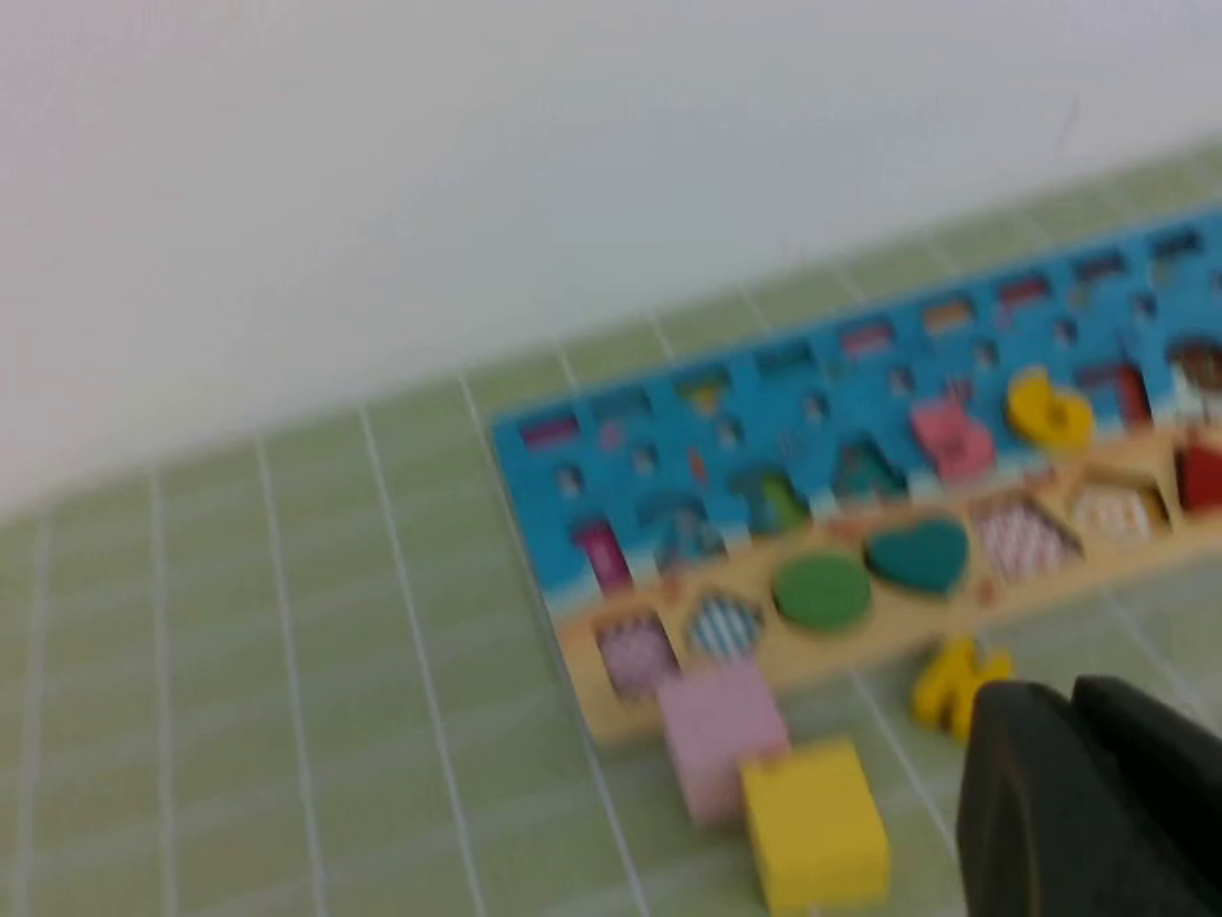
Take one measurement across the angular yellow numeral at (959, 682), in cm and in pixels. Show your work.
Actual size ≈ 3.0 cm
Opposite edges: (927, 726), (980, 656)
Size in pixels = sqrt((980 - 927)^2 + (726 - 656)^2) = 88 px
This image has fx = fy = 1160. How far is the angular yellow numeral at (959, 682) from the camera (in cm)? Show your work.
Depth = focal length * actual size / size in pixels = 1160 * 3.0 / 88 = 39.5 cm
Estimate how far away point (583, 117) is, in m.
0.508
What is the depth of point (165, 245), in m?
0.494
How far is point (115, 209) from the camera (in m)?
0.479
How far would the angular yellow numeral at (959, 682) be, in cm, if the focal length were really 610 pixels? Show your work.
Depth = focal length * actual size / size in pixels = 610 * 3.0 / 88 = 20.8 cm
